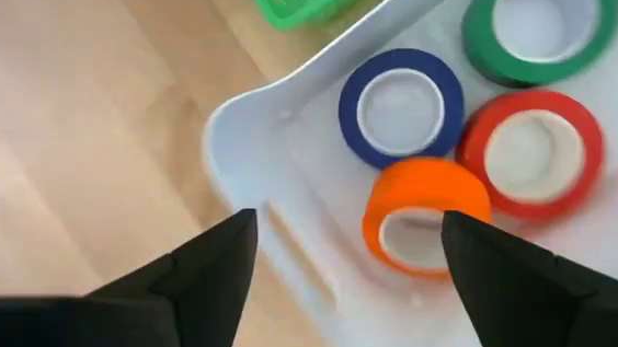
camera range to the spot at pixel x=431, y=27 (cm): 18.2
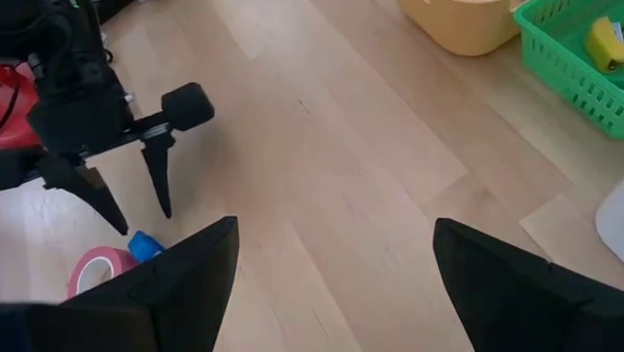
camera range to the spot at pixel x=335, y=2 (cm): 37.8
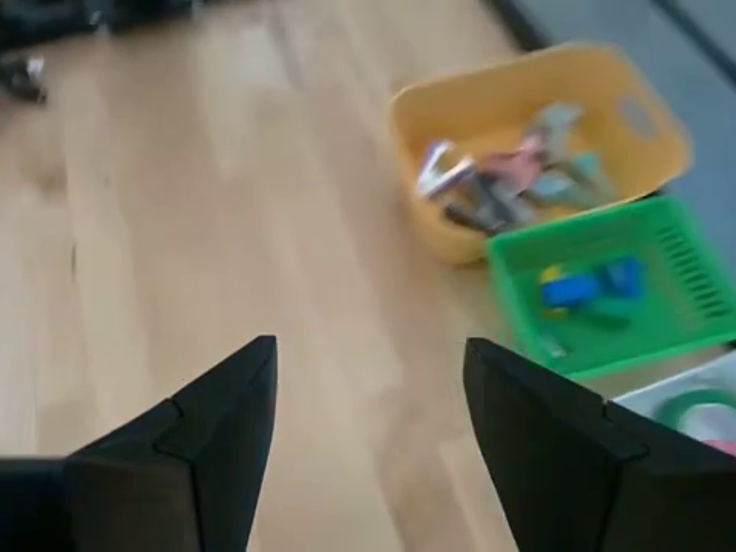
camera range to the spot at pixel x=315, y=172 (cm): 46.6
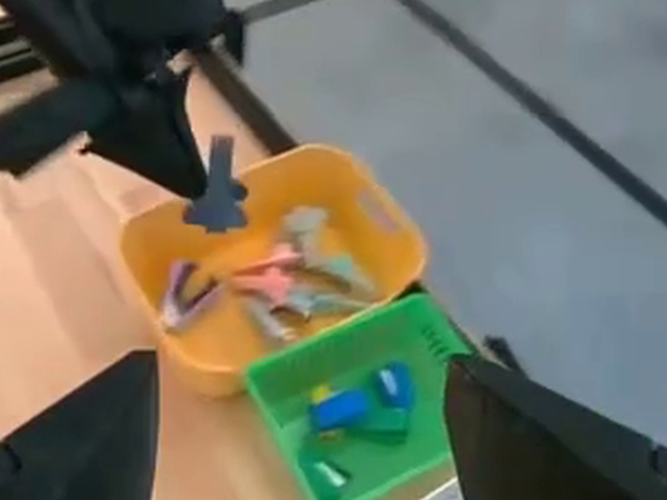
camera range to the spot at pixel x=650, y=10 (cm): 247.9
